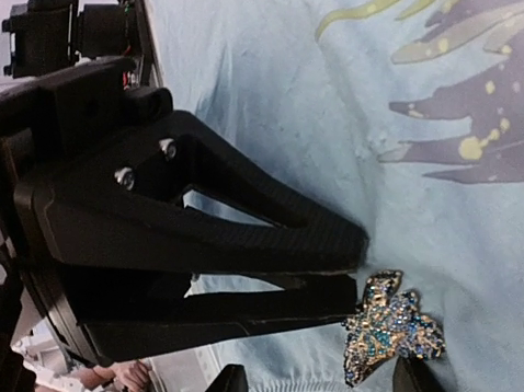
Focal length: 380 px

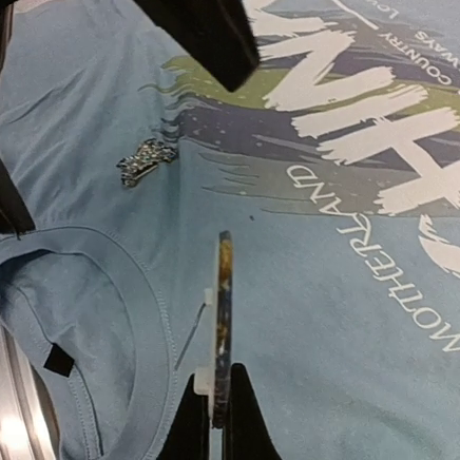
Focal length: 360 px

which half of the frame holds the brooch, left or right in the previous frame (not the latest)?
Right
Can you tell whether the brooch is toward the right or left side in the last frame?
Left
